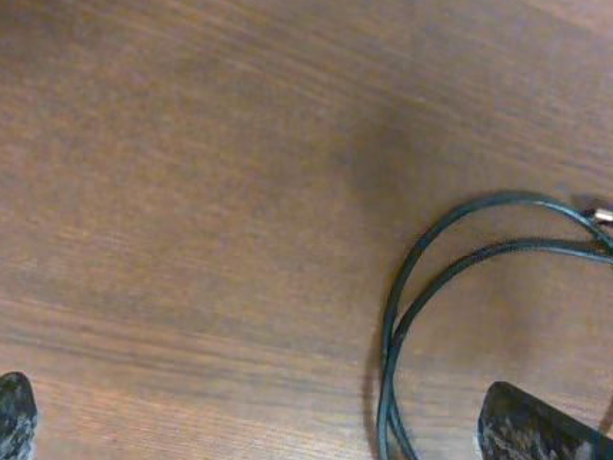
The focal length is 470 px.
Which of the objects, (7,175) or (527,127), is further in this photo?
(527,127)

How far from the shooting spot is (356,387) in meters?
0.257

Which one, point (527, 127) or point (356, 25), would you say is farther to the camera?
point (527, 127)

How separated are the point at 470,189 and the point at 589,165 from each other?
3.48 inches

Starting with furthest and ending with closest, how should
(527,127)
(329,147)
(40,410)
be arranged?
(527,127) → (329,147) → (40,410)

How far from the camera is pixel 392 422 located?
26.1 cm

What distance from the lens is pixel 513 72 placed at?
0.982 ft

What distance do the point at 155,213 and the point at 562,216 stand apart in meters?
0.247

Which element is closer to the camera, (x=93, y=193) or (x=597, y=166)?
(x=93, y=193)

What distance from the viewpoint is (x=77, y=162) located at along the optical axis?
0.734ft

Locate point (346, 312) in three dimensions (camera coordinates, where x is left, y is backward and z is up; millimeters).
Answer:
(-21, -258, -45)

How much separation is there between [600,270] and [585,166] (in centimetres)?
6.7

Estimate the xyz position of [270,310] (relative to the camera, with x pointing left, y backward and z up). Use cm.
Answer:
(2.0, -24.6, -4.3)

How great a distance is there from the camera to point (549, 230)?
299 mm

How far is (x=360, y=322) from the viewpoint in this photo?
260mm

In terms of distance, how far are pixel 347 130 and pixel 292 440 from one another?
0.565ft

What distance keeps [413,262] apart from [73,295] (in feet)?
0.600

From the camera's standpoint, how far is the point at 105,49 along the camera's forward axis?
0.231 m

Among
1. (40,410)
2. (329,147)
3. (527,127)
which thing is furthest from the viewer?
(527,127)

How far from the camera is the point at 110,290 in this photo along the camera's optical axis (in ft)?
0.734

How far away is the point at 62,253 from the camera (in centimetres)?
21.9

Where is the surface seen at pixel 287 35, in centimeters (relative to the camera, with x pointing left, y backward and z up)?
(1.1, -26.0, 10.8)

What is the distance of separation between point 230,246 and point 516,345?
0.596ft
